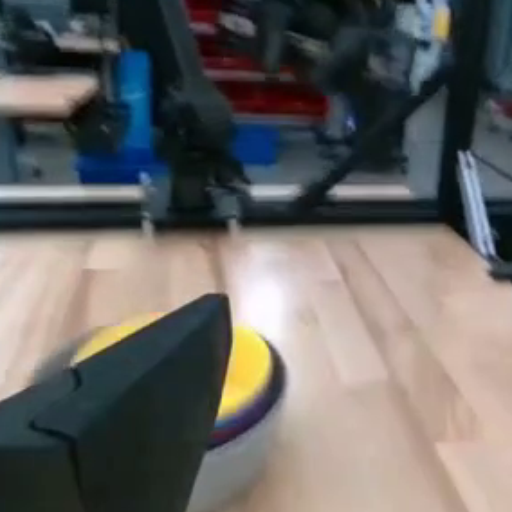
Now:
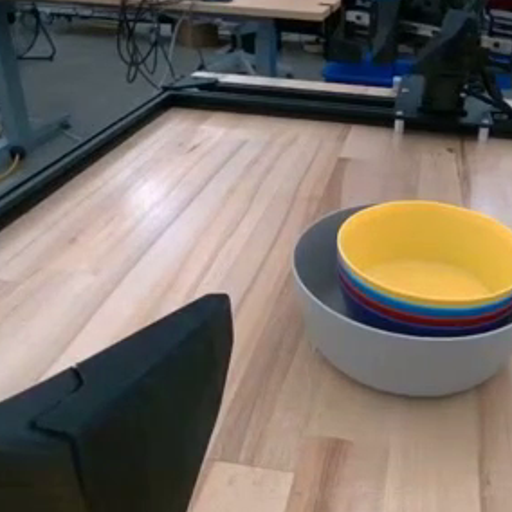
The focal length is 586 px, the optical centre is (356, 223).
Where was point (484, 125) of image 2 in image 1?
[232, 216]
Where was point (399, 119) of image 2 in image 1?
[147, 221]
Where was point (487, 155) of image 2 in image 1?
[239, 247]
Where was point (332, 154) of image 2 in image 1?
[76, 267]
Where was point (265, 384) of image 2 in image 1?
out of view
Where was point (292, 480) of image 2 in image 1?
out of view
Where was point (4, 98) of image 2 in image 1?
out of view
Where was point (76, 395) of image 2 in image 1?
on the gripper
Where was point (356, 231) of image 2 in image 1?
hidden
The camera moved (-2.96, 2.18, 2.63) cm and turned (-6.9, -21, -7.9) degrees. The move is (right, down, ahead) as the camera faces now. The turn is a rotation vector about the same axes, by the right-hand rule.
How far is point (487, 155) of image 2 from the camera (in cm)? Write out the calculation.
Same point in image 1: (239, 247)
Lens distortion: small
With the camera's turn undone = (239, 247) rotated by (6.9, 21, 7.9) degrees = (459, 174)
Shift in x = 459 − 487 = -28 px
Pixels from centre = 459 − 356 = 103 px
Depth = (focal length × move right − pixels from centre × move ahead) ÷ shift = (586 × (-2.96) − 103 × 2.63) ÷ (-28) = (-1734.56 − 270.89) ÷ (-28) = -2005.45 ÷ (-28) = 71.6 cm
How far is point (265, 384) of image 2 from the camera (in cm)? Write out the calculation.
Same point in image 1: out of view, so can't triangulate
Depth ≈ 34.9 cm
